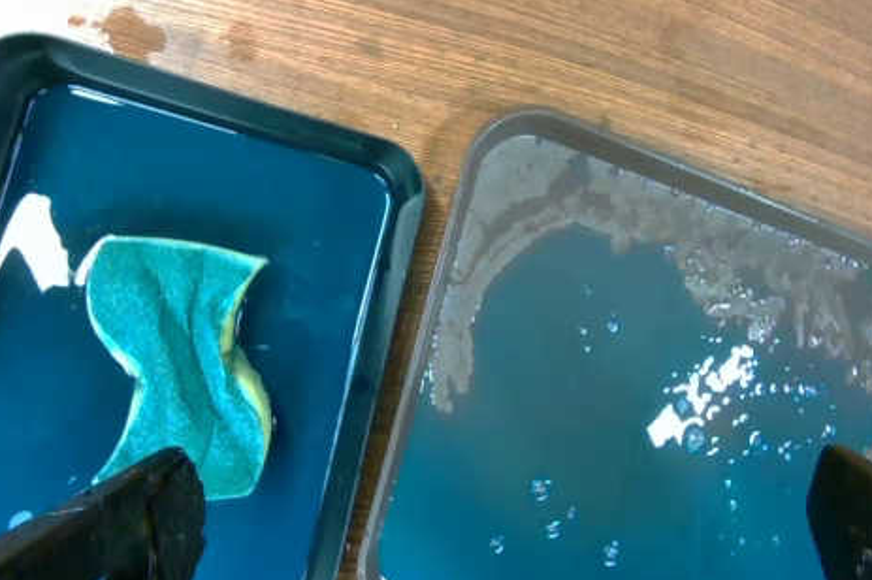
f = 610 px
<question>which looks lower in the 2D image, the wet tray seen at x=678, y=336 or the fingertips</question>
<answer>The fingertips.</answer>
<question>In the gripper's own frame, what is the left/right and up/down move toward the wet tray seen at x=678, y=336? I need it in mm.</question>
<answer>110 mm to the right, 142 mm down.</answer>
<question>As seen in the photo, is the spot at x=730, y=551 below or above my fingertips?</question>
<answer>Below.</answer>
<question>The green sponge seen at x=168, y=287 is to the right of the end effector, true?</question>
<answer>No.</answer>
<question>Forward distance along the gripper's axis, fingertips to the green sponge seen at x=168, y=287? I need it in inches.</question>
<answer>6.3 in.</answer>
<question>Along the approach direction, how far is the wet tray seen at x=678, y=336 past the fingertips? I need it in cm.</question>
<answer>26.1 cm.</answer>
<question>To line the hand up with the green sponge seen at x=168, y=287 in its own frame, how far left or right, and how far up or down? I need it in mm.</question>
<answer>145 mm to the left, 52 mm down.</answer>
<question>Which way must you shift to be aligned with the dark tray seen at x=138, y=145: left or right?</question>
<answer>Left.</answer>
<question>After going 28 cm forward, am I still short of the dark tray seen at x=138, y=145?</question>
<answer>No.</answer>
